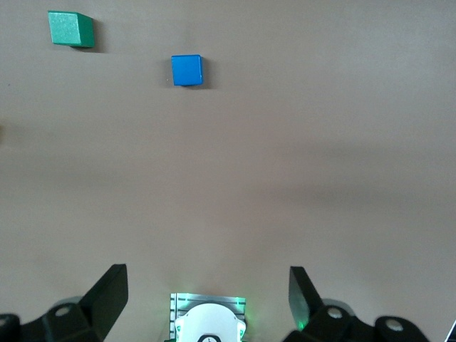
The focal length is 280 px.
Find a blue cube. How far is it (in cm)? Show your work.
Location: (187, 65)
Edges: (186, 55), (188, 86)
Span in pixels = sqrt((188 - 186)^2 + (86 - 55)^2) = 31 px
True span: about 5.0 cm
Distance = focal length * true span / span in pixels = 280 * 5.0 / 31 = 45.2 cm
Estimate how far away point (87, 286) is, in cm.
69.9
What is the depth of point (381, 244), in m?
0.659
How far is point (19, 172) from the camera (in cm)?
59.1
